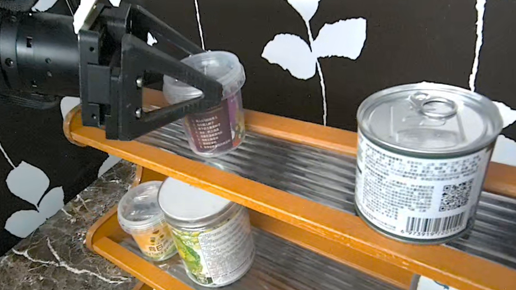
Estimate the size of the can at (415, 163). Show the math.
Physical size ~ 9.4 cm
Edge pixels: (393, 236), (440, 84)
Apparent size = sqrt((440 - 393)**2 + (236 - 84)**2) = 159 px
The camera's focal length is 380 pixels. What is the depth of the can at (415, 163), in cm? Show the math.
Depth = focal length * physical size / apparent size = 380 * 9.4 / 159 = 22.5 cm
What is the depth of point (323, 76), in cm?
55.9
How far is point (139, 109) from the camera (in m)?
0.27
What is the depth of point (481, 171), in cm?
20.1
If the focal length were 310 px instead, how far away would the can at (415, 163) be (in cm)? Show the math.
Depth = focal length * physical size / apparent size = 310 * 9.4 / 159 = 18.3 cm
